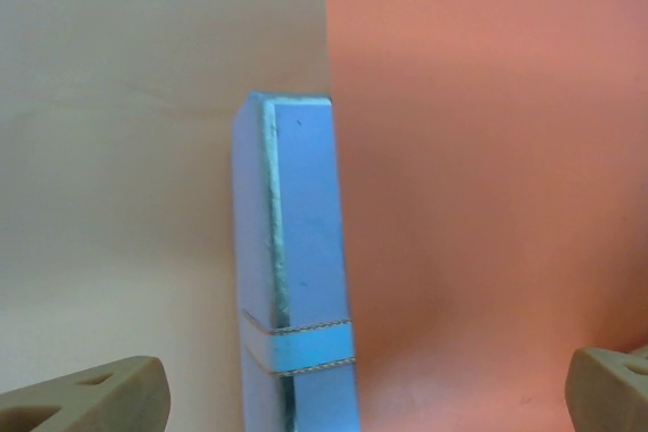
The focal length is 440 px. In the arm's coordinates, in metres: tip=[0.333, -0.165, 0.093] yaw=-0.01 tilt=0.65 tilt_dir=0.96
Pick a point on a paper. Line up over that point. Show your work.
Paper: at (512, 224)
Spot straight below the gripper: (343, 357)
Error right in the image ≈ 0.047 m
Error up in the image ≈ 0.032 m
Image right, in the arm's axes = (cos(yaw), sin(yaw)) = (cos(-0.01), sin(-0.01)) = (1.000, -0.010)
Image up, in the arm's axes = (-sin(yaw), cos(yaw)) = (0.010, 1.000)
Move = error right × image right + error up × image up = 0.047 × (1.000, -0.010) + 0.032 × (0.010, 1.000) = (0.047, 0.032) m
Target = tip + move = (0.333, -0.165) + (0.047, 0.032) = (0.380, -0.133) m
Length of the move = √(0.047² + 0.032²) = 0.057 m
Lined up to begin with (within 0.02 m)? 0.057 ≥ 0.02, so no
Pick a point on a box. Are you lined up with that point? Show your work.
Box: at (293, 281)
Spot straight below the gripper: (343, 357)
Error right in the image ≈ -0.012 m
Error up in the image ≈ 0.018 m
Image right, in the arm's axes = (cos(yaw), sin(yaw)) = (cos(-0.01), sin(-0.01)) = (1.000, -0.010)
Image up, in the arm's axes = (-sin(yaw), cos(yaw)) = (0.010, 1.000)
Move = error right × image right + error up × image up = -0.012 × (1.000, -0.010) + 0.018 × (0.010, 1.000) = (-0.012, 0.018) m
Target = tip + move = (0.333, -0.165) + (-0.012, 0.018) = (0.321, -0.147) m
Length of the move = √((-0.012)² + 0.018²) = 0.022 m
Lined up (within 0.02 m)? 0.022 ≥ 0.02, so no
